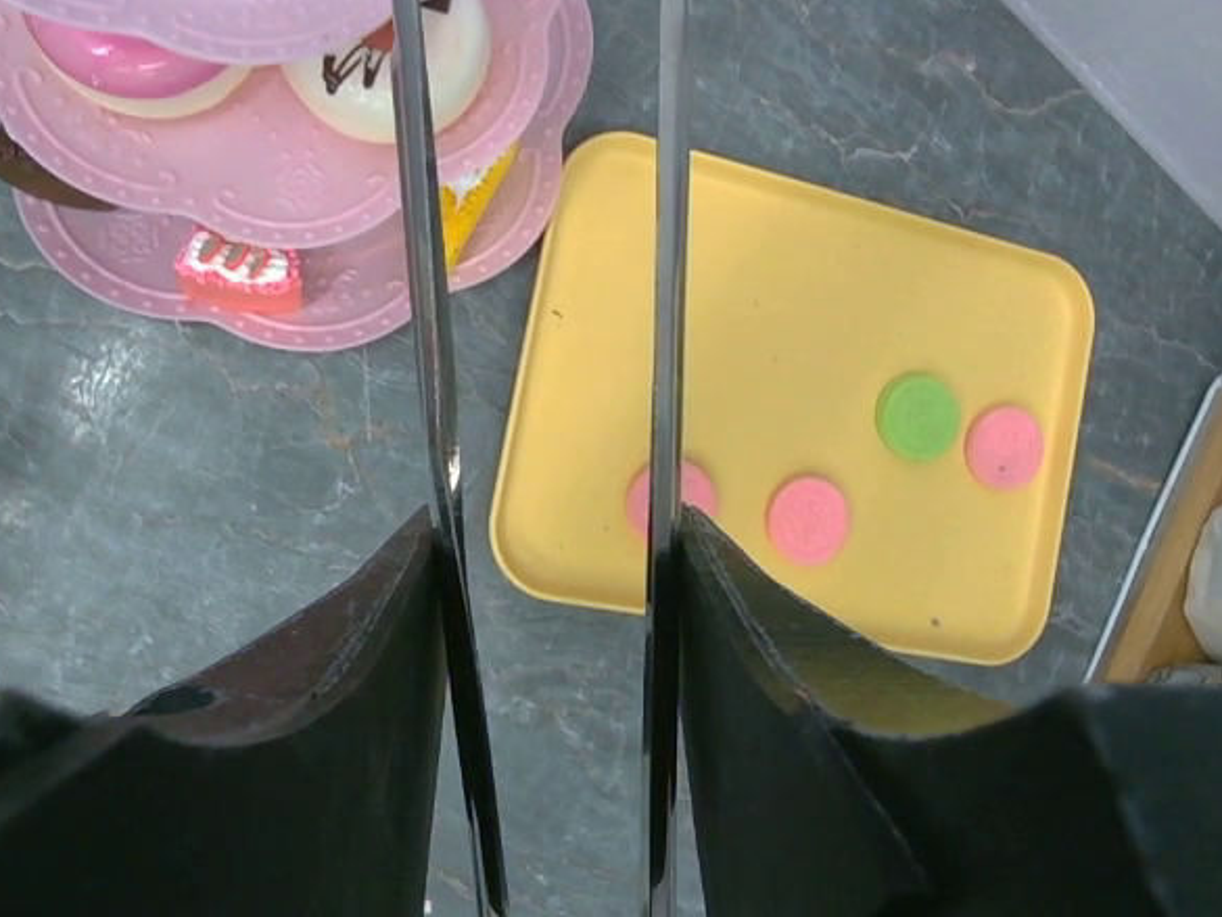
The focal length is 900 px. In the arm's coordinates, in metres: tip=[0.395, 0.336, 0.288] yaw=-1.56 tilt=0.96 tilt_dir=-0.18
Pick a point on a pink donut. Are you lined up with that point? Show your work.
Pink donut: pixel (124, 72)
Where the gripper would land, going straight down: (415, 484)
Gap right in the picture ~ -0.096 m
Gap up in the picture ~ 0.124 m
Picture right, in the arm's axes = (cos(yaw), sin(yaw)) = (cos(-1.56), sin(-1.56)) = (0.011, -1.000)
Picture up, in the arm's axes = (-sin(yaw), cos(yaw)) = (1.000, 0.011)
Move = gap right * picture right + gap up * picture up = -0.096 * (0.011, -1.000) + 0.124 * (1.000, 0.011) = (0.123, 0.097) m
Target = tip + move = (0.395, 0.336) + (0.123, 0.097) = (0.518, 0.433) m
Length of the move = sqrt(0.123**2 + 0.097**2) = 0.157 m
Lined up (within 0.02 m)? 0.157 >= 0.02, so no
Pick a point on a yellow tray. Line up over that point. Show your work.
Yellow tray: pixel (851, 295)
Where the gripper would land, going straight down: (415, 484)
Gap right in the picture ~ 0.220 m
Gap up in the picture ~ 0.093 m
Picture right, in the arm's axes = (cos(yaw), sin(yaw)) = (cos(-1.56), sin(-1.56)) = (0.011, -1.000)
Picture up, in the arm's axes = (-sin(yaw), cos(yaw)) = (1.000, 0.011)
Move = gap right * picture right + gap up * picture up = 0.220 * (0.011, -1.000) + 0.093 * (1.000, 0.011) = (0.095, -0.219) m
Target = tip + move = (0.395, 0.336) + (0.095, -0.219) = (0.490, 0.117) m
Length of the move = sqrt(0.095**2 + (-0.219)**2) = 0.239 m
Lined up already (within 0.02 m)? 0.239 >= 0.02, so no
